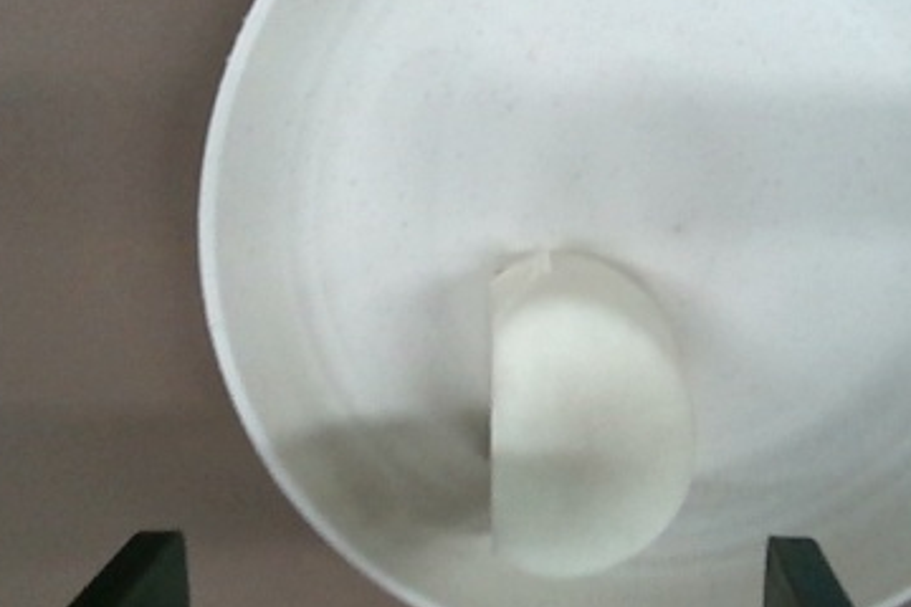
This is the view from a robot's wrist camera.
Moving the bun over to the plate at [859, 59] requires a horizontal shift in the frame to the right.
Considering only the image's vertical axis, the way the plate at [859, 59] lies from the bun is up.
